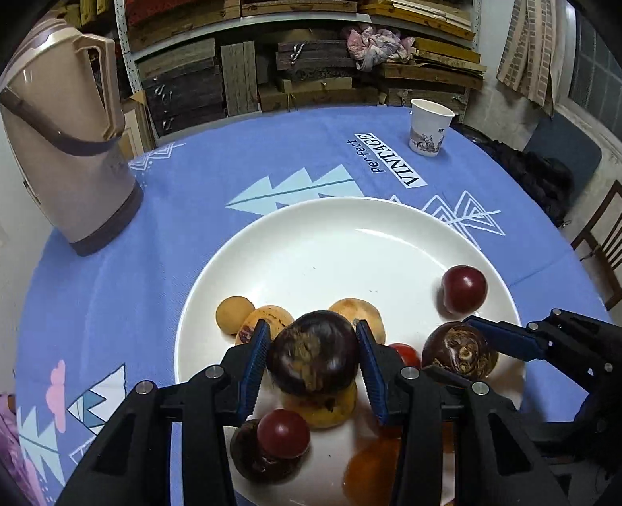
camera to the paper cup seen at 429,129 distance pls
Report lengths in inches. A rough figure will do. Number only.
12
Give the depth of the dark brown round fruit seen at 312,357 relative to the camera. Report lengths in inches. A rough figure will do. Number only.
4
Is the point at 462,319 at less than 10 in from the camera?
yes
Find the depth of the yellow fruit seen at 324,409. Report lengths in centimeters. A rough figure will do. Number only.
11
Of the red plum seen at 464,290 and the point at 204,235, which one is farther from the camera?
point at 204,235
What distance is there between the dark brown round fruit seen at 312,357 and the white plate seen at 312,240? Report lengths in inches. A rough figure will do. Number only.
5
